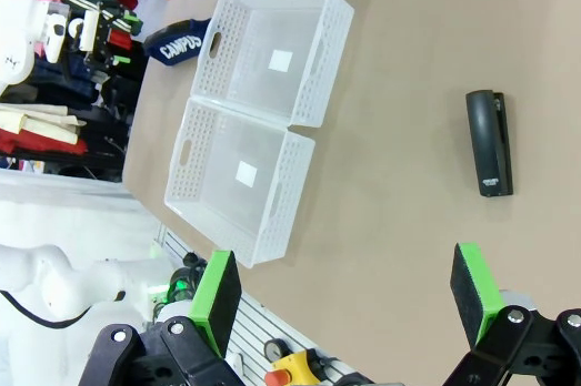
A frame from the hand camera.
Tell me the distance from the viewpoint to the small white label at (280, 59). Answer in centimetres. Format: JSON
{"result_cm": 69.0}
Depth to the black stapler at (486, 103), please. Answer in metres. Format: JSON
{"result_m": 0.407}
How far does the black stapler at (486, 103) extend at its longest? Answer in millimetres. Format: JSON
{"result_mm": 114}
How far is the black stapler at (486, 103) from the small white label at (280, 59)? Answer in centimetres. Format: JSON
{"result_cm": 39.7}
